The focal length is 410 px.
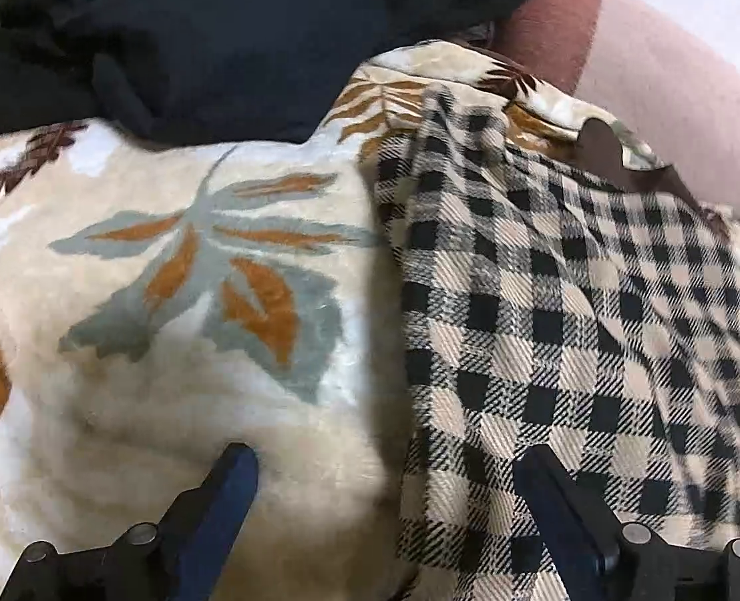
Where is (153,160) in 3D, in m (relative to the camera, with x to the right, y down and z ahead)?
(-0.131, -0.087, 0.216)

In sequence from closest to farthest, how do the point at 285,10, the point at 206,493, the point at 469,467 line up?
the point at 206,493, the point at 469,467, the point at 285,10

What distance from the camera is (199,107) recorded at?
20.8 cm

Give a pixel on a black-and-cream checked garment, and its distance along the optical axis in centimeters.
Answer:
[581, 345], 13.8 centimeters

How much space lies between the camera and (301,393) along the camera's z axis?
0.420 ft

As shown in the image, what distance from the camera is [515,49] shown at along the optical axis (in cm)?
39.6

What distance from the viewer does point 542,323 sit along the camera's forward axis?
0.464 ft

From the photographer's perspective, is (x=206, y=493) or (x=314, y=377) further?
(x=314, y=377)

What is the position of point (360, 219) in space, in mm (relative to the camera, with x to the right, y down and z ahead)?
(-5, -41, 204)

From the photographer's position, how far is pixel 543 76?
393 mm

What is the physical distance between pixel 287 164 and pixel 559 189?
168 millimetres

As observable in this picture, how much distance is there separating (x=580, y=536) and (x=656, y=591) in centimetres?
2.3

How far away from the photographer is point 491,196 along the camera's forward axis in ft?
0.579

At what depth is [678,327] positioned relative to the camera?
18.1 centimetres

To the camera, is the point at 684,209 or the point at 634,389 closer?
the point at 634,389

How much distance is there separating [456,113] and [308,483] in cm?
20.5

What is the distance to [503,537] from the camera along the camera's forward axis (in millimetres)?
106

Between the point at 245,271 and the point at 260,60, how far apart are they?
0.142 m

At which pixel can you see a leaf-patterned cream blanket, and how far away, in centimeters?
[126, 373], 13.3 centimeters
